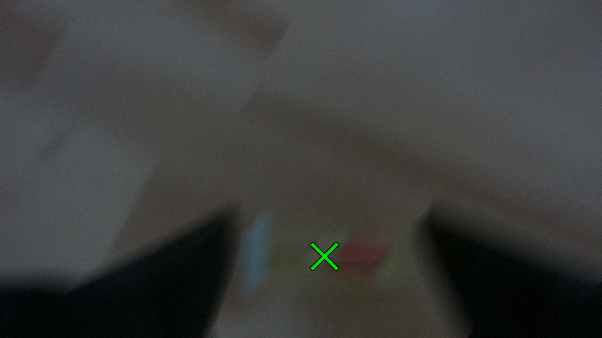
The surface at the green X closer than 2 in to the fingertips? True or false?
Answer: True.
